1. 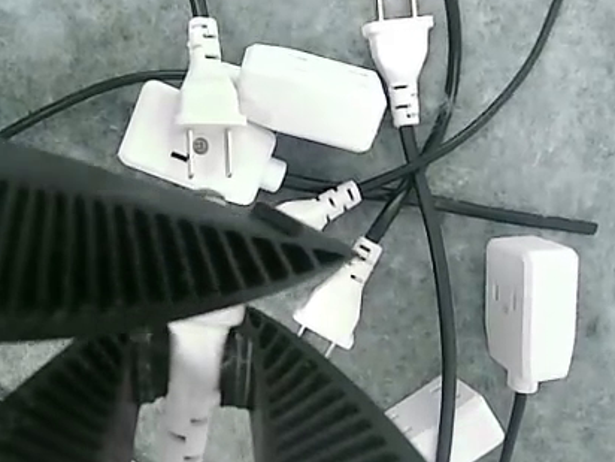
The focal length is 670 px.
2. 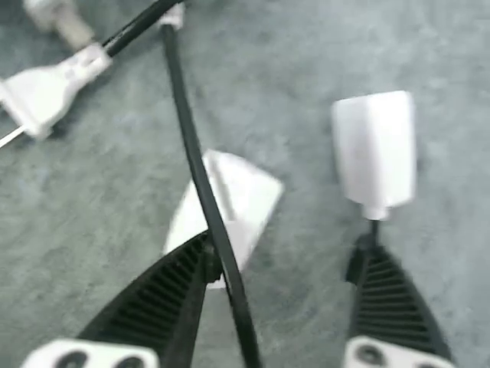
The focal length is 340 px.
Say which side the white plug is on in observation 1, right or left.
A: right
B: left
B
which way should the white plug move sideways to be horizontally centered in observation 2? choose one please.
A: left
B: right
A
